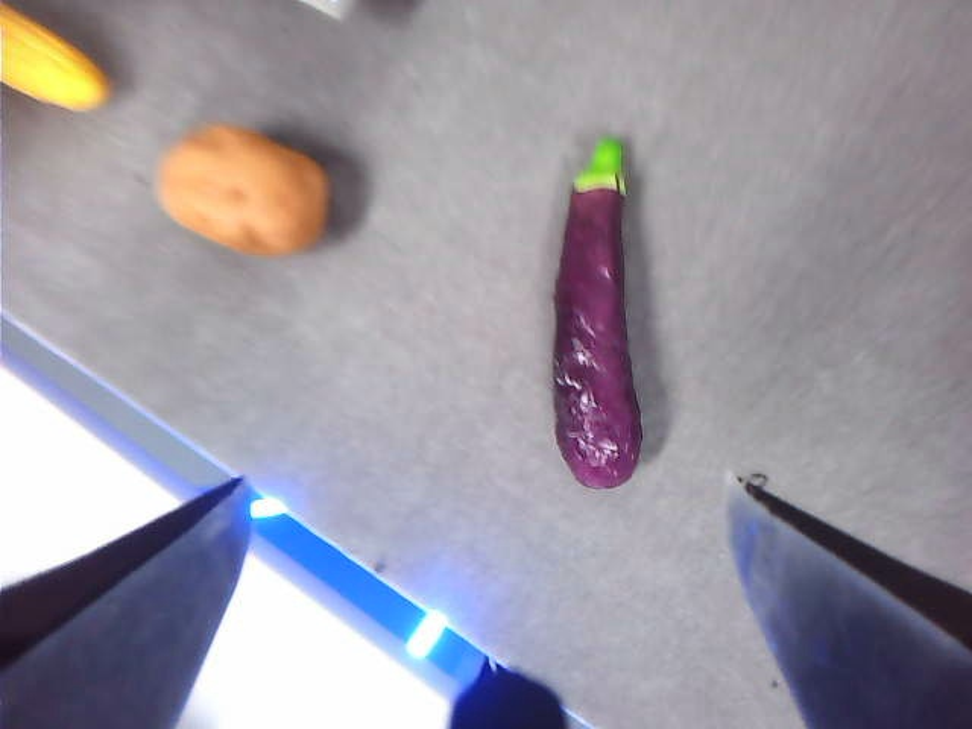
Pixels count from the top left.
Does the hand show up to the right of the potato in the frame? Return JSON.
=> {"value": true}
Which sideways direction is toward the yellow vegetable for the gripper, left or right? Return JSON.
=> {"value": "left"}
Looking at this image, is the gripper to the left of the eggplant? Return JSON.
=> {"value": true}
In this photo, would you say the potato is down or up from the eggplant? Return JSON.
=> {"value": "up"}
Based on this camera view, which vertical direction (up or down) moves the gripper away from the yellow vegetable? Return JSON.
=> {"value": "down"}
